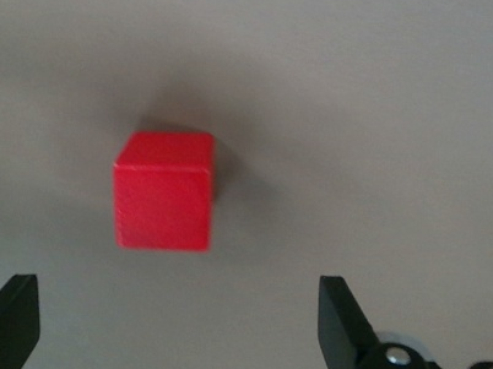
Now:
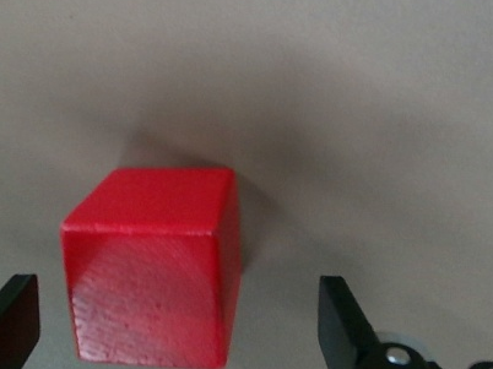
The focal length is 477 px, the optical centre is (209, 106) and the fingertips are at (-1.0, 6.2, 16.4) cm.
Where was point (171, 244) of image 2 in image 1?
[179, 177]
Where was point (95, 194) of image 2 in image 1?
[128, 146]
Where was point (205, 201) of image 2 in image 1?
[198, 152]
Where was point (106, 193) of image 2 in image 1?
[134, 146]
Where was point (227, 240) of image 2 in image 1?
[210, 177]
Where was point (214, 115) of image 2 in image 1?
[201, 100]
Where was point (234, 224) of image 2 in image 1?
[213, 169]
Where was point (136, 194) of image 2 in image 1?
[155, 147]
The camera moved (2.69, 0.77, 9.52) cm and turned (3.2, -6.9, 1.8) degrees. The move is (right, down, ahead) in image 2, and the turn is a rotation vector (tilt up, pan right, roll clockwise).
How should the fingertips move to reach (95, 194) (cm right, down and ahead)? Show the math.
Same point in image 1: (128, 146)
Lens distortion: small
Without the rotation = (128, 146) rotated by (-3.2, 6.9, -1.8) degrees = (188, 174)
Disparity in x = 188 - 95 = 93 px
Pixels from centre = 188 - 209 = -21 px
Depth = (focal length * move right - pixels from centre * move ahead) / disparity = (477 * 2.69 - (-21) * 9.52) / 93 = (1283.13 - (-199.92)) / 93 = 1483.05 / 93 = 15.9 cm
Right of the camera = (x - centre x) * depth / focal length = (95 - 209) * 15.9 / 477 = -3.8 cm
Down from the camera = (y - centre y) * depth / focal length = (194 - 106) * 15.9 / 477 = 2.9 cm
Offset = (right, down, depth) - fingertips = (-3.8, 2.9, 15.9) - (-1.0, 6.2, 16.4) = (-2.8, -3.3, -0.5) cm
Between the fingers? no
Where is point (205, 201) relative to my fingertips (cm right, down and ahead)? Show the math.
Same point in image 1: (198, 152)
Lens distortion: small
Without the rotation = (198, 152) rotated by (-3.2, 6.9, -1.8) degrees = (258, 179)
Disparity in x = 258 - 205 = 53 px
Pixels from centre = 258 - 209 = 49 px
Depth = (focal length * move right - pixels from centre * move ahead) / disparity = (477 * 2.69 - 49 * 9.52) / 53 = (1283.13 - 466.48) / 53 = 816.65 / 53 = 15.4 cm
Right of the camera = (x - centre x) * depth / focal length = (205 - 209) * 15.4 / 477 = -0.1 cm
Down from the camera = (y - centre y) * depth / focal length = (201 - 106) * 15.4 / 477 = 3.1 cm
Offset = (right, down, depth) - fingertips = (-0.1, 3.1, 15.4) - (-1.0, 6.2, 16.4) = (0.9, -3.1, -1.0) cm
Between the fingers? no
